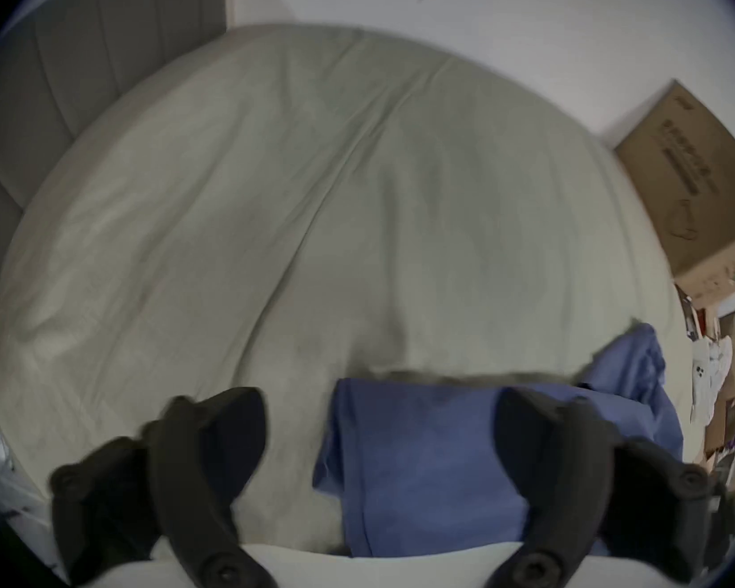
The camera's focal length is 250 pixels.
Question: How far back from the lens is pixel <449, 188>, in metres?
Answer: Looks like 0.236 m.

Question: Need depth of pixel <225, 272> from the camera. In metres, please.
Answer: 0.166 m, roughly.

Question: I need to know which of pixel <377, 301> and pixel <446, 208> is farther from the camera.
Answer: Looks like pixel <446, 208>.

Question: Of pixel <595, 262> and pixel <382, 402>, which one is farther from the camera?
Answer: Pixel <595, 262> lies farther out.

